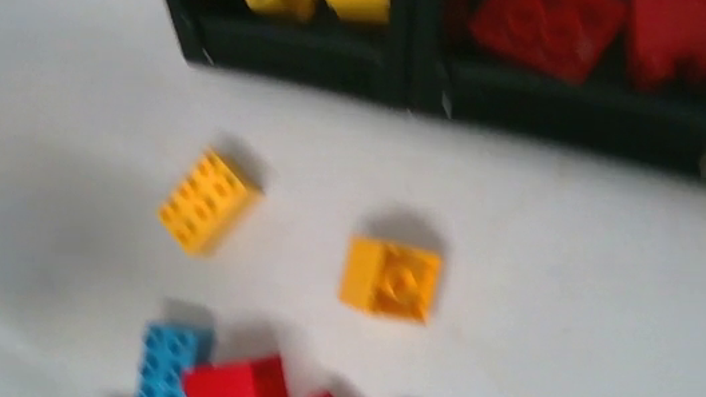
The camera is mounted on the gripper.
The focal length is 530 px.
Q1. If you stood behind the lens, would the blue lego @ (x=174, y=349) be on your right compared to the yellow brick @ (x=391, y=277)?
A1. no

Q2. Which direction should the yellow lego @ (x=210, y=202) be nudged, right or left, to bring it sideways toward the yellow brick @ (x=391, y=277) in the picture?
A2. right

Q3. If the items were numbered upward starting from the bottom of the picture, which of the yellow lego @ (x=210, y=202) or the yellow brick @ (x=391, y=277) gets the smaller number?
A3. the yellow brick

